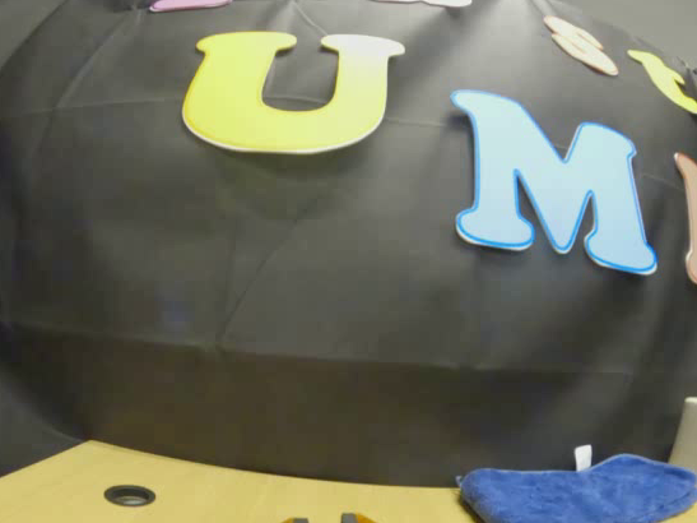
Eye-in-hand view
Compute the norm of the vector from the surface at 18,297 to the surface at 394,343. 57.3 centimeters
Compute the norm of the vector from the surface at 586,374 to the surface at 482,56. 66.8 centimeters
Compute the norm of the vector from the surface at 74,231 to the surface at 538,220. 69.4 centimeters
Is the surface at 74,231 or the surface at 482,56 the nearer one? the surface at 74,231
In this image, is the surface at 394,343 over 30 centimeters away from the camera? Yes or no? yes
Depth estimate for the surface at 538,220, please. 57.5 centimeters
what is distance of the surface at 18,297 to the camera 47.3 centimeters
